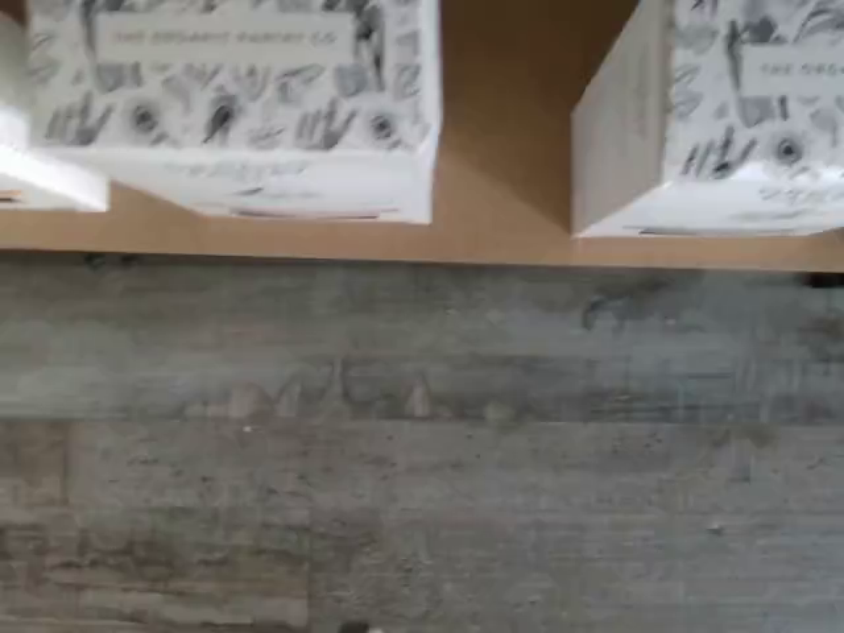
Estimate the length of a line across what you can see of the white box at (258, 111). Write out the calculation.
Real size ≈ 12.2 cm
Endpoints: (36, 111), (441, 111)
Apparent size = 441 − 36 = 405 px
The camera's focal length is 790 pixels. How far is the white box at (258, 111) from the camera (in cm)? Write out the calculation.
Depth = focal length × real size / apparent size = 790 × 12.2 / 405 = 23.8 cm
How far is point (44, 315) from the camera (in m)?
0.491
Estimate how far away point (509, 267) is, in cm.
49.2
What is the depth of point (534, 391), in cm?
49.1
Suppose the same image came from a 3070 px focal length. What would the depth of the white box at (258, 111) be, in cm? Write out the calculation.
Depth = focal length × real size / apparent size = 3070 × 12.2 / 405 = 92.5 cm
